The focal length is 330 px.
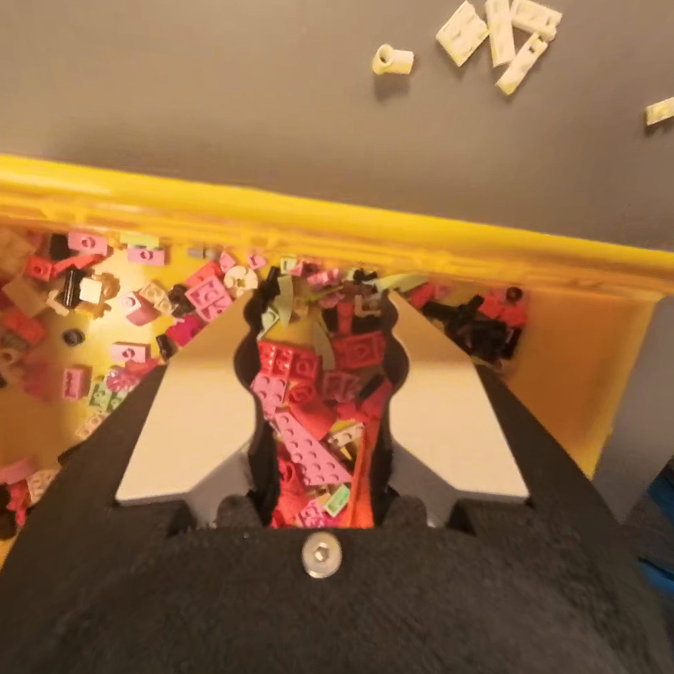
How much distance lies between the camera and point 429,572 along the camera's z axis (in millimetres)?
50

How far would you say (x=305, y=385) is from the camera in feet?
0.553

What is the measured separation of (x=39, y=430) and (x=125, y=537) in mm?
159

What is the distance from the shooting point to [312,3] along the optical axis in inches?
5.21

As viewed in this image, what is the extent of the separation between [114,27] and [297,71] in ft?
0.242

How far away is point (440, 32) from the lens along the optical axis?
13.7 cm

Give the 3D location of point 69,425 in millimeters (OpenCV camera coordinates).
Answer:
(-136, 45, 165)

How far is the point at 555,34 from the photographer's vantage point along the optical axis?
142 millimetres

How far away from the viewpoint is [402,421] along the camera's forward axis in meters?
0.078

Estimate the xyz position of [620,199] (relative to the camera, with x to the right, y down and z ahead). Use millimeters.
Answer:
(142, -70, 171)

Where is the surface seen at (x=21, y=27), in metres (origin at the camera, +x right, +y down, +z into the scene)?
(-0.124, -0.122, 0.122)

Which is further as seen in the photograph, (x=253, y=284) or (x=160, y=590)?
(x=253, y=284)

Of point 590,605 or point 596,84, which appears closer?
point 590,605

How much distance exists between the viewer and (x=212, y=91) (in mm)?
137

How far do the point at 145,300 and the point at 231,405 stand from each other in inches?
4.02

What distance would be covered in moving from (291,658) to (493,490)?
4.3 centimetres

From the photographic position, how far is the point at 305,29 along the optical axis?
0.134 meters

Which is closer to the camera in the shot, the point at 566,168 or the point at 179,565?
the point at 179,565

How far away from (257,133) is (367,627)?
0.166 meters

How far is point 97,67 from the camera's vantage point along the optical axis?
12.9cm

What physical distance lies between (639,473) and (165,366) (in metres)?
0.283
